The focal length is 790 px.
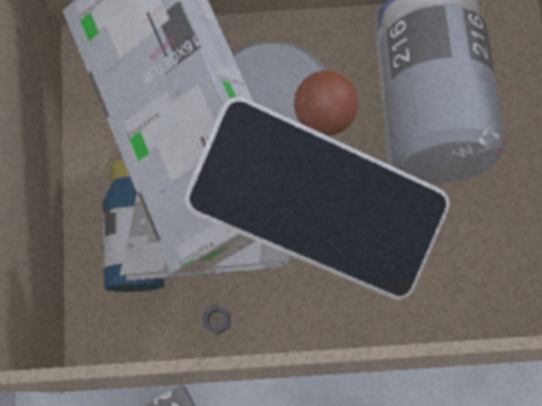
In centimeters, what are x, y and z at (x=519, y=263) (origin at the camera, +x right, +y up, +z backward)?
(18.9, -4.6, -59.6)

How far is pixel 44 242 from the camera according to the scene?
56.9 cm

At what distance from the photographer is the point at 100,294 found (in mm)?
605

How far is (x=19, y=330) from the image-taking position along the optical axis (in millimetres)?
504

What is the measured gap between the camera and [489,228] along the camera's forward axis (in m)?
0.604

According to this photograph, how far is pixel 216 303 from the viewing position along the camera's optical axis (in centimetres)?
59.9

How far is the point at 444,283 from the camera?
0.595 metres

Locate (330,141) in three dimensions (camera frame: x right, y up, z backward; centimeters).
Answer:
(3.3, 3.4, -44.3)

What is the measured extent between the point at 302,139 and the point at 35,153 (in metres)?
0.221

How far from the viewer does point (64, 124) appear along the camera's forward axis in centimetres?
63.9

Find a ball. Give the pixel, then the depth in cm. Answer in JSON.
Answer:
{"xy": [325, 102], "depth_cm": 46.8}

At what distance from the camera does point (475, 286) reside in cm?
59.4
